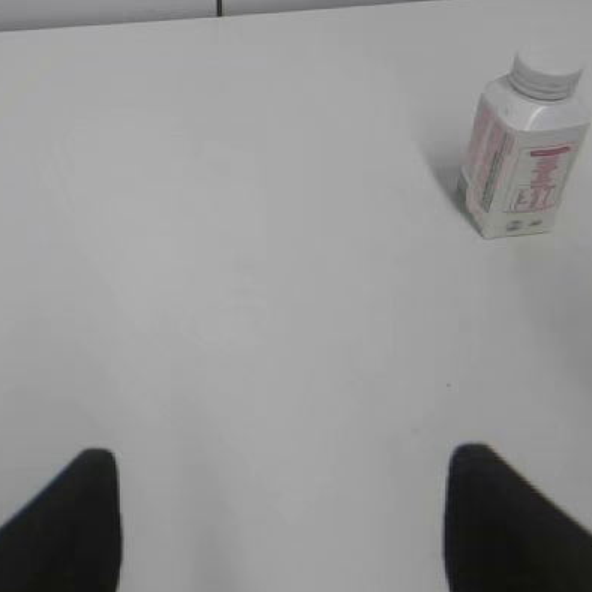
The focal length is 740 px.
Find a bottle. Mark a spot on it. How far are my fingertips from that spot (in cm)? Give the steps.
Where the fingertips would meet: pixel (283, 502), depth ≈ 12.0 cm
Bottle: pixel (519, 170), depth ≈ 43.5 cm
Forward = object depth − fingertip depth = 43.5 − 12.0 = 31.5 cm
Right of the fingertips ≈ 14.5 cm
Down from the fingertips ≈ -10.2 cm
Straight-line distance = √(forward² + right² + down²) = √(31.5² + 14.5² + (-10.2)²) = 36.1 cm
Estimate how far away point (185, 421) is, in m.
0.400
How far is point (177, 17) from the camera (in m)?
0.716
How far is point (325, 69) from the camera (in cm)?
64.2
